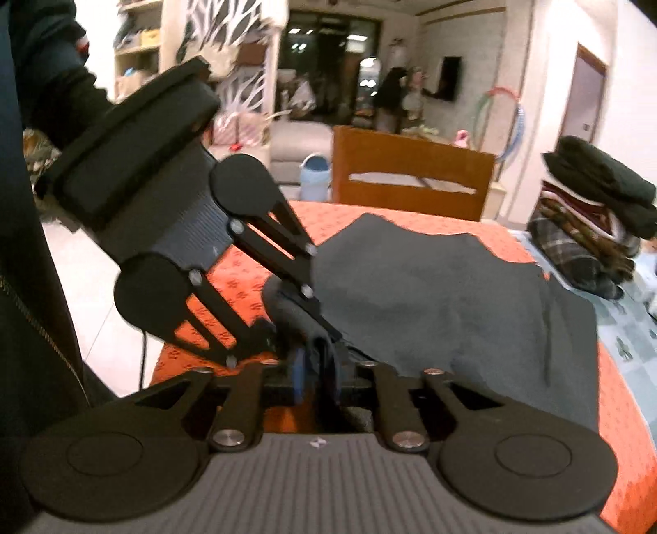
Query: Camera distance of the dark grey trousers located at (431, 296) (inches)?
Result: Approximately 13.6 inches.
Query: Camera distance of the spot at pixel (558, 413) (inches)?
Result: Approximately 8.4 inches.
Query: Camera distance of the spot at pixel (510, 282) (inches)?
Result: Approximately 14.8 inches.
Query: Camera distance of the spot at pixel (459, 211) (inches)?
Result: Approximately 28.2 inches.
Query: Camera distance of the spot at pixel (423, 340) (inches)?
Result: Approximately 11.7 inches.
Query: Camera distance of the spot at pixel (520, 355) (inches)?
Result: Approximately 10.9 inches.
